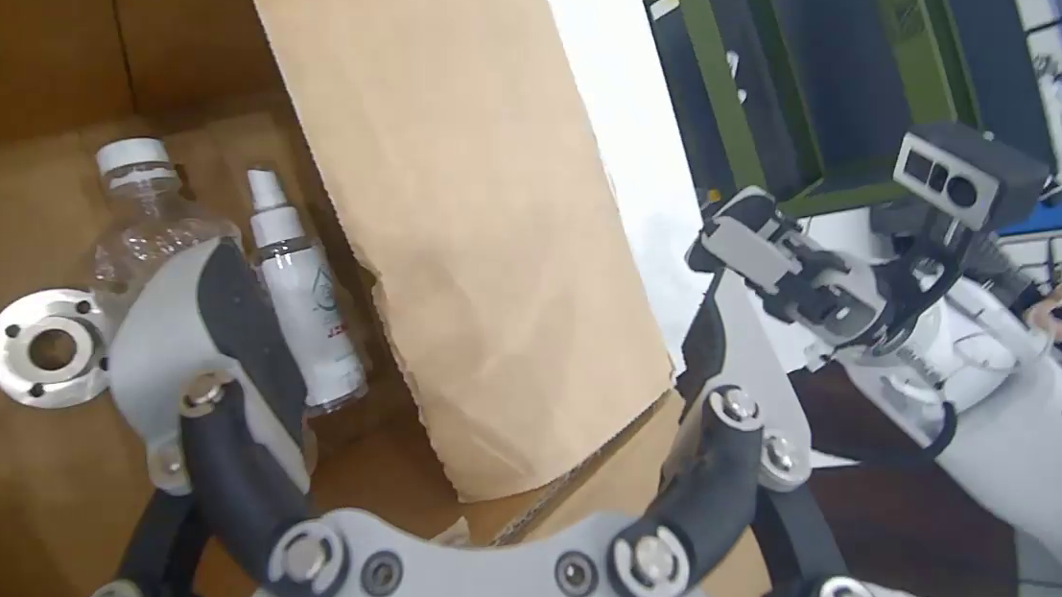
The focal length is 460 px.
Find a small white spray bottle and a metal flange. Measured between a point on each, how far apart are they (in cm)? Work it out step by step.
Small white spray bottle: at (306, 295), depth ≈ 25.0 cm
Metal flange: at (47, 350), depth ≈ 20.3 cm
Gap across the image ≈ 11.0 cm
Depth gap = 25.0 − 20.3 = 4.7 cm
Straight-line distance = √(gap across the image² + depth gap²) = √(11.0² + 4.7²) = 12.0 cm
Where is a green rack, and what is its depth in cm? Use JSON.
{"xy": [798, 26], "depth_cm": 111.1}
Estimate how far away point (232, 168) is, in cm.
26.1
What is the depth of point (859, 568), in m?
0.595
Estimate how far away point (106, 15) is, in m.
0.160
